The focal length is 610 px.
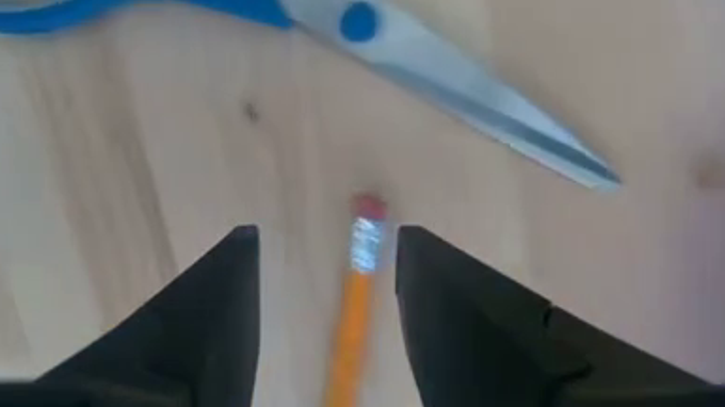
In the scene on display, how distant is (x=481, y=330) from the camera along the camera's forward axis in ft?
0.26

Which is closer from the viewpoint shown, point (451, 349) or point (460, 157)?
point (451, 349)

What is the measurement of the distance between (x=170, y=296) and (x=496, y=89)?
10.7 cm

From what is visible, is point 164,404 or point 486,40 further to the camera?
point 486,40

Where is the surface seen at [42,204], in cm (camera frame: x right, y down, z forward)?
(-8.4, 0.1, 15.3)

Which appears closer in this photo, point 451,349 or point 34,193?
point 451,349

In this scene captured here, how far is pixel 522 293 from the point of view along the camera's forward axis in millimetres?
82

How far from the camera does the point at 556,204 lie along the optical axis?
168 mm

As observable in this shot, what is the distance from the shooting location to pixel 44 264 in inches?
6.18

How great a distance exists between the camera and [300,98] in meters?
0.15

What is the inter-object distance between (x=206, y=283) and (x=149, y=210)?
87 mm

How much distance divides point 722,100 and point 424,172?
7.7 centimetres

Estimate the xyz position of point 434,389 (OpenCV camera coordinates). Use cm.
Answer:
(1.0, 2.8, 9.8)

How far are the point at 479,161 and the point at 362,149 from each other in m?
0.03

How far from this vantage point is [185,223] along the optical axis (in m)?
0.16

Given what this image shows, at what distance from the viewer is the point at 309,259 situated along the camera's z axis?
16.4 centimetres

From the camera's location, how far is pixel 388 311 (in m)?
0.17
